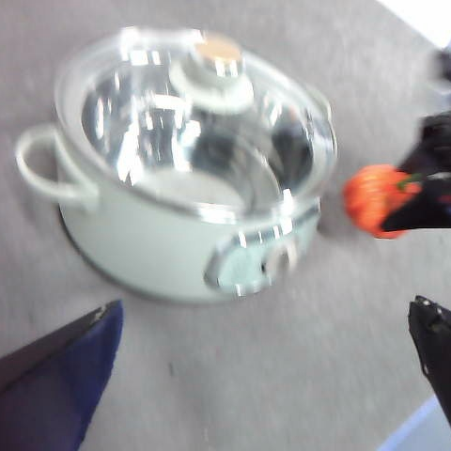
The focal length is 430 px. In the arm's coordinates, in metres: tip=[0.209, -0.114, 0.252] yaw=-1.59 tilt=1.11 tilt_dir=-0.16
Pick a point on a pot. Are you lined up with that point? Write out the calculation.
Pot: at (181, 179)
Spot straight below the gripper: below the image
Error right in the image ≈ -0.039 m
Error up in the image ≈ 0.309 m
Image right, in the arm's axes = (cos(yaw), sin(yaw)) = (cos(-1.59), sin(-1.59)) = (-0.019, -1.000)
Image up, in the arm's axes = (-sin(yaw), cos(yaw)) = (1.000, -0.019)
Move = error right × image right + error up × image up = -0.039 × (-0.019, -1.000) + 0.309 × (1.000, -0.019) = (0.310, 0.033) m
Goal = tip + move = (0.209, -0.114) + (0.310, 0.033) = (0.519, -0.081) m
Distance to move = √(0.310² + 0.033²) = 0.312 m
Lined up (within 0.02 m)? 0.312 ≥ 0.02, so no
